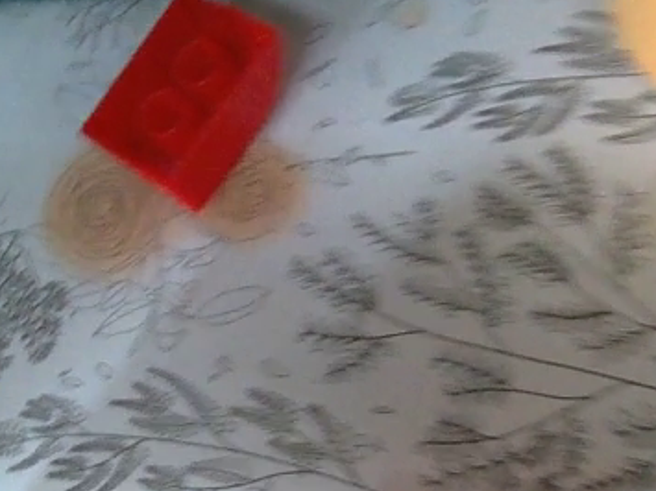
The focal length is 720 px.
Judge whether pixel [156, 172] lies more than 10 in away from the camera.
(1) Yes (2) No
2

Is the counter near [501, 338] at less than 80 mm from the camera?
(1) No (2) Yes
1

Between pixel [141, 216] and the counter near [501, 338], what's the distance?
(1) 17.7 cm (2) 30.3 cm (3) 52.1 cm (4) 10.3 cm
4

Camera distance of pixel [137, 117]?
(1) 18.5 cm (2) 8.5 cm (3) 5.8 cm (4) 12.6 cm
1

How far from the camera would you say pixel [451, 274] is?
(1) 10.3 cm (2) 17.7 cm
2

